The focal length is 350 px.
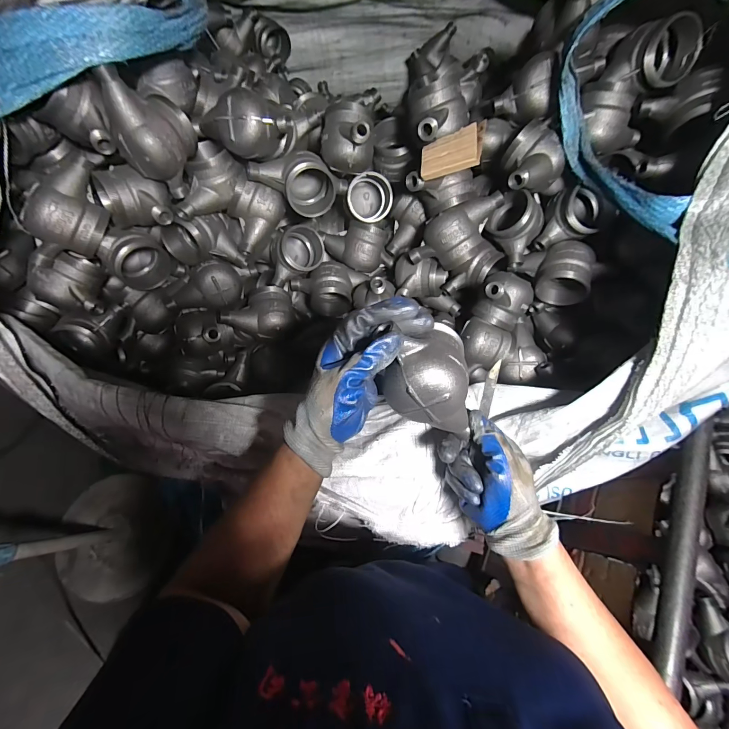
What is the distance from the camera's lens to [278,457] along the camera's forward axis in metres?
0.311

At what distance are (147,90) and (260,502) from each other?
1.876 ft

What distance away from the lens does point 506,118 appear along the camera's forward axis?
0.564 meters

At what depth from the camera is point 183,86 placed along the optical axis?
50.3 cm

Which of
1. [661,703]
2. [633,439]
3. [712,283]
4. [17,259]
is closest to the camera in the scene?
[661,703]

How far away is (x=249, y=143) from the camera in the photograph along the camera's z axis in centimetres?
48.9

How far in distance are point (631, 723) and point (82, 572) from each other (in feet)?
4.563

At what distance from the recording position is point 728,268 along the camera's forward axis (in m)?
0.358

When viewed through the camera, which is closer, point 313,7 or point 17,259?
point 17,259

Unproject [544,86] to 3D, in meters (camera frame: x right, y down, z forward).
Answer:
(0.257, -0.398, 0.494)

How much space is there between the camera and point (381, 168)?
0.583 metres

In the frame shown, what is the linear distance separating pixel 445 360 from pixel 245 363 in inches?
17.52

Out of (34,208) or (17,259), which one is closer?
(34,208)

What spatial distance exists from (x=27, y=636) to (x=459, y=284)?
1.602m

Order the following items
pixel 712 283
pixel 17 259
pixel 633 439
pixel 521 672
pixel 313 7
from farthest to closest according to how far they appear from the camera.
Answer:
pixel 313 7 > pixel 17 259 > pixel 633 439 > pixel 712 283 > pixel 521 672

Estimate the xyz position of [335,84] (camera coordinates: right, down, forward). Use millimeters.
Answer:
(-81, -787, 972)

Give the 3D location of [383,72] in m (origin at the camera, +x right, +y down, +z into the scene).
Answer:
(0.053, -0.808, 0.955)

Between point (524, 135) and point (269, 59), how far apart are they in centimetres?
62.4

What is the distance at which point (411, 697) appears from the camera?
18.0 centimetres

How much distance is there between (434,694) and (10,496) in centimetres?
174.0

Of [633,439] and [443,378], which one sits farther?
[633,439]

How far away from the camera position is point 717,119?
407mm

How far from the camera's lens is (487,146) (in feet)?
1.888
